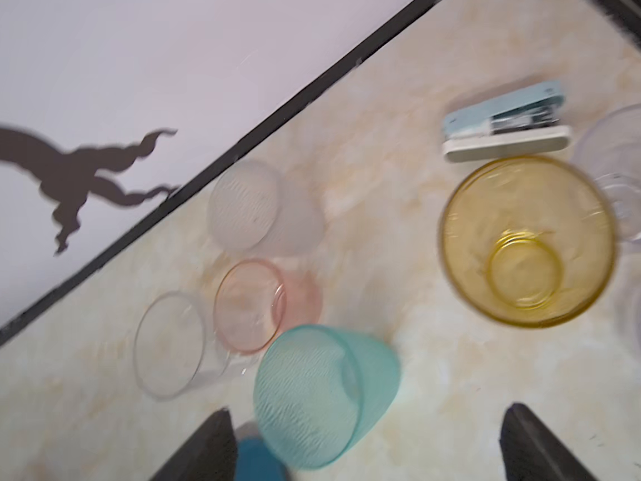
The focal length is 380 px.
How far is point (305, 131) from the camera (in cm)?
43.6
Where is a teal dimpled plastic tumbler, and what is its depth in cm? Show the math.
Position in the image: (329, 374)
Endpoints: (270, 347), (367, 431)
Size in the image = sqrt((367 - 270)^2 + (431 - 347)^2) = 128 px
Physical size ≈ 8.2 cm
Depth = focal length * physical size / size in the image = 380 * 8.2 / 128 = 24.3 cm
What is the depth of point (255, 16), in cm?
39.6
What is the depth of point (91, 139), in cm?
42.5
